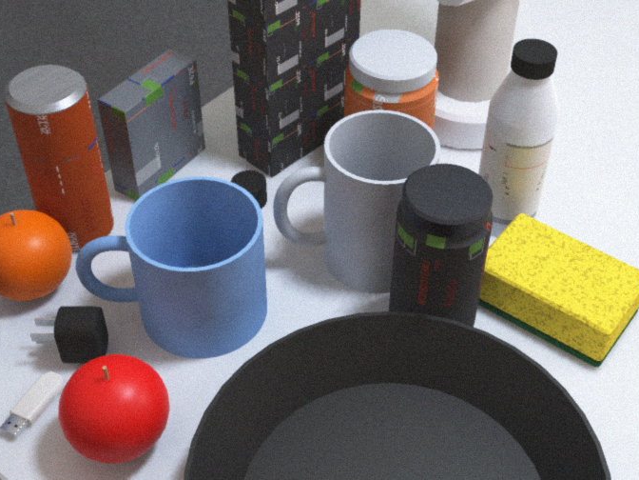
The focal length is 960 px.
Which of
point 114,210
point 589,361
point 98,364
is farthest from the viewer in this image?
point 114,210

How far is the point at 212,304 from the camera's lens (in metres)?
0.615

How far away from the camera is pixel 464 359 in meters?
0.616

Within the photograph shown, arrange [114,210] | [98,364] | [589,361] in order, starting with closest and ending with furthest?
[98,364] < [589,361] < [114,210]

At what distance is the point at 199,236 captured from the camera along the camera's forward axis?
688 mm

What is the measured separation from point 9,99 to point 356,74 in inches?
9.48

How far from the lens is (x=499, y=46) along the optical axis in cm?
76.3

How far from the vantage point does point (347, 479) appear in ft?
1.906

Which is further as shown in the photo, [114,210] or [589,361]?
[114,210]

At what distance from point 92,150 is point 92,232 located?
0.070 metres

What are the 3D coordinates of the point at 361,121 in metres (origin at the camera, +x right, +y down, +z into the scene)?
(0.030, -0.083, 0.674)

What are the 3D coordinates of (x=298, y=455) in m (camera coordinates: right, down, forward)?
(-0.013, 0.133, 0.593)

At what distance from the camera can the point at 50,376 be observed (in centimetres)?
63.0

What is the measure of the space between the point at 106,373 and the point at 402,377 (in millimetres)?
192

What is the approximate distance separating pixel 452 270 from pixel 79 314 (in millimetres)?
242

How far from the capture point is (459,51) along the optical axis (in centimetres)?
76.7

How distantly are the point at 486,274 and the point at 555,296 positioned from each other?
50mm

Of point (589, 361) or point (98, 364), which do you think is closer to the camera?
point (98, 364)

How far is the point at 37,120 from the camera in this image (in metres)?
0.632

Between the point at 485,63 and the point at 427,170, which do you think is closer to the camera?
the point at 427,170

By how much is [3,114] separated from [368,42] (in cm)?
145.8

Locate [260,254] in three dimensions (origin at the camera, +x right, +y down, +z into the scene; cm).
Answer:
(-3.9, 1.0, 62.5)

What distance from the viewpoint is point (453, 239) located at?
0.582 m
